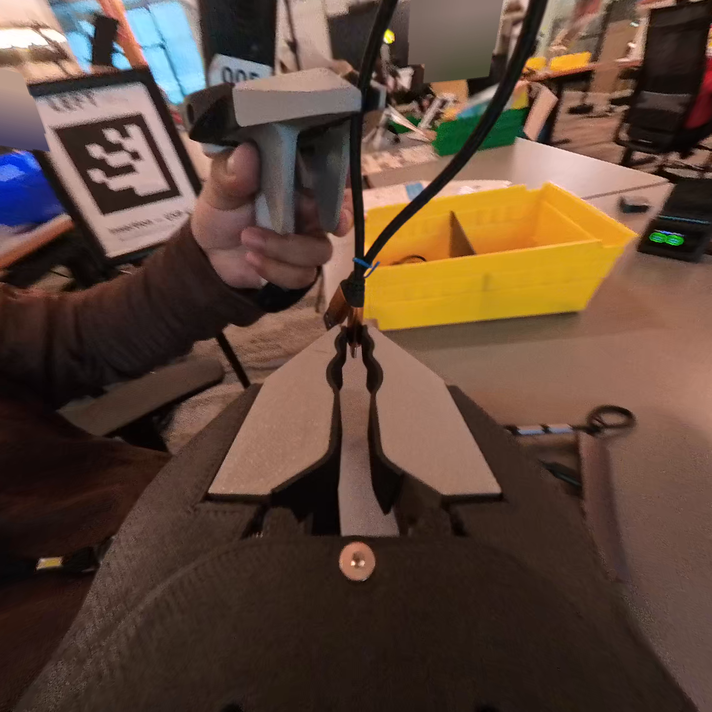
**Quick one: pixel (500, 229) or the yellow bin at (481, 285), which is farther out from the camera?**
pixel (500, 229)

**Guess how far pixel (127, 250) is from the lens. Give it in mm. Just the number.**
602

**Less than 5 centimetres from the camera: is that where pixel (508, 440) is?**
No

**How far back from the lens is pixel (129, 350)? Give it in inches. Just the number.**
12.7

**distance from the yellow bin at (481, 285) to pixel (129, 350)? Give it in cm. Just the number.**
40.4

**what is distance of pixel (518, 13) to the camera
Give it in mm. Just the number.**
2705

